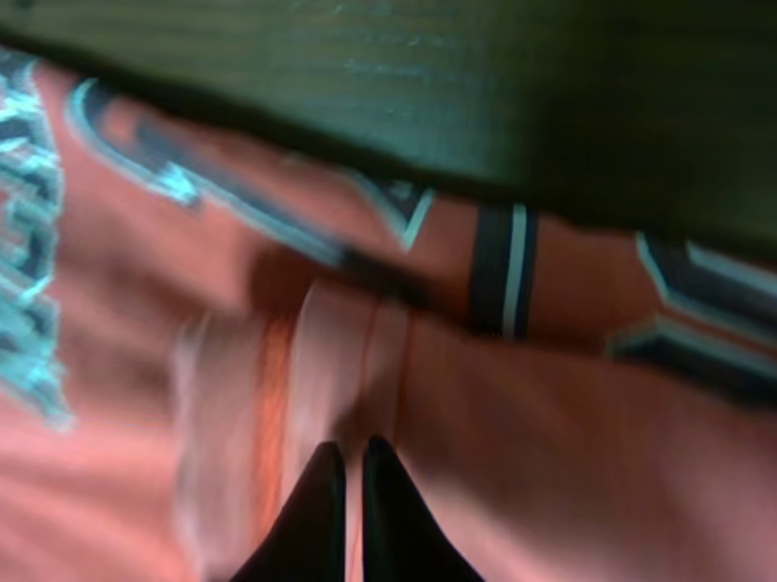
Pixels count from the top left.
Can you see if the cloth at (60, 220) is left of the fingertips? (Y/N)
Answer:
Y
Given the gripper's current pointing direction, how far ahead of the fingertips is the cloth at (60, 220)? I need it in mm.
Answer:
Around 50 millimeters to go.
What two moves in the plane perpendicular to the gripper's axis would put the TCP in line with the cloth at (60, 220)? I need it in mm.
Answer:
The gripper should go 70 millimeters to the left and 33 millimeters up.
